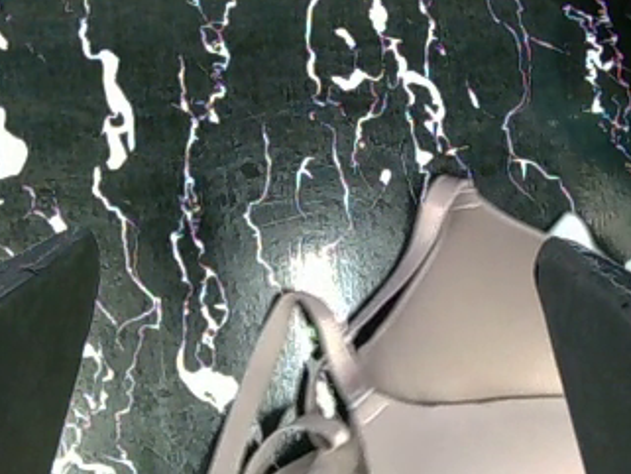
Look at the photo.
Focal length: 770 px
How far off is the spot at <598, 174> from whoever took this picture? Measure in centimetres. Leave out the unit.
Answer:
38.1
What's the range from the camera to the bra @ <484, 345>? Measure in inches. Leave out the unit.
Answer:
14.2
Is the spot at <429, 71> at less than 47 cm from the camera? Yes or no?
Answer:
Yes.
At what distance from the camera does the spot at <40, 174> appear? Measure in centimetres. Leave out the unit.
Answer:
32.7
